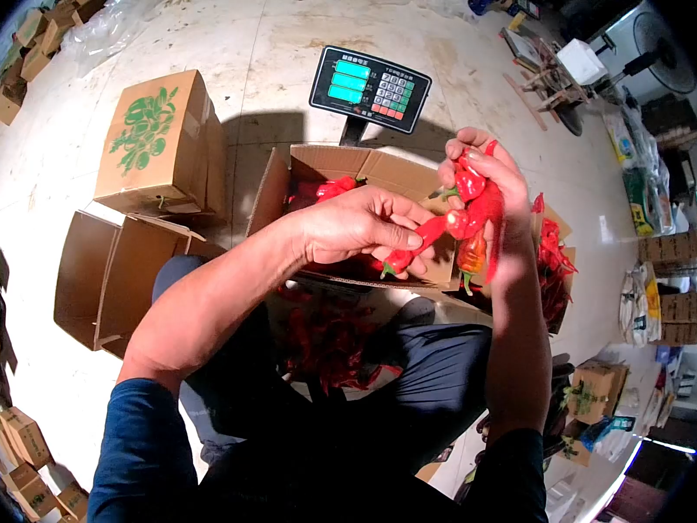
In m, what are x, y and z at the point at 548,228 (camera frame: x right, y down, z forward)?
(0.575, -0.095, 0.605)

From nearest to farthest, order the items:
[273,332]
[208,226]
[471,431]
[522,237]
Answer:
[522,237] < [471,431] < [208,226] < [273,332]

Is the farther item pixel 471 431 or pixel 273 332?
pixel 273 332

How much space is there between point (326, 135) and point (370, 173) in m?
0.403

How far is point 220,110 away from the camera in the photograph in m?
0.733

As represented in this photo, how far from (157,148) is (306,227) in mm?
378

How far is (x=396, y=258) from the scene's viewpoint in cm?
27.6

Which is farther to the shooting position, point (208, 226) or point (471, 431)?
point (208, 226)

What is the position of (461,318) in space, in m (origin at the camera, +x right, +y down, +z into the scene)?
(0.376, 0.187, 0.814)

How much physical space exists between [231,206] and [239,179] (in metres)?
0.090

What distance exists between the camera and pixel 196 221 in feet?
1.895

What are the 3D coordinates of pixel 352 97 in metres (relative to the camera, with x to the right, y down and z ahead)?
(0.012, -0.349, 0.492)

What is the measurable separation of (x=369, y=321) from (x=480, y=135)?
606mm

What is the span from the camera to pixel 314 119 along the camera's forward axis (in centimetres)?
79.0

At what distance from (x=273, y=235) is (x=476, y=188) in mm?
209

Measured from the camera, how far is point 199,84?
0.415m

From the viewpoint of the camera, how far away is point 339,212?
0.814 ft

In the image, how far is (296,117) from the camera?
0.784 m

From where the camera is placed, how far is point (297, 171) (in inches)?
19.19

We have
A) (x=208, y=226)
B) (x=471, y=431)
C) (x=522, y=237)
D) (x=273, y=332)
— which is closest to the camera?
(x=522, y=237)

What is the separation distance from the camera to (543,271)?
58.4cm

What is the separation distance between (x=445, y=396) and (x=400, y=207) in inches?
10.82

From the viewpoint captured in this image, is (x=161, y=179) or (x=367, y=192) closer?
(x=367, y=192)
